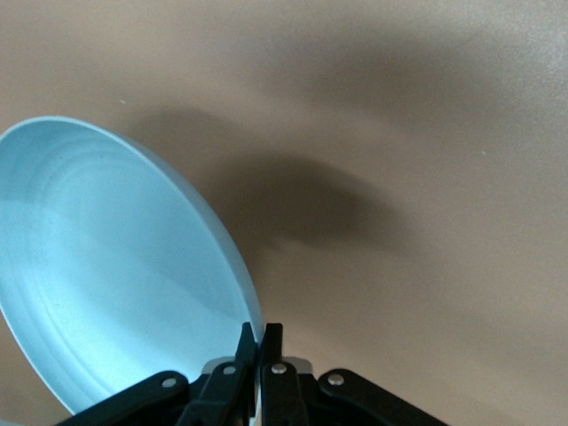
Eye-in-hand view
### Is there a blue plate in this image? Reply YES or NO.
YES.

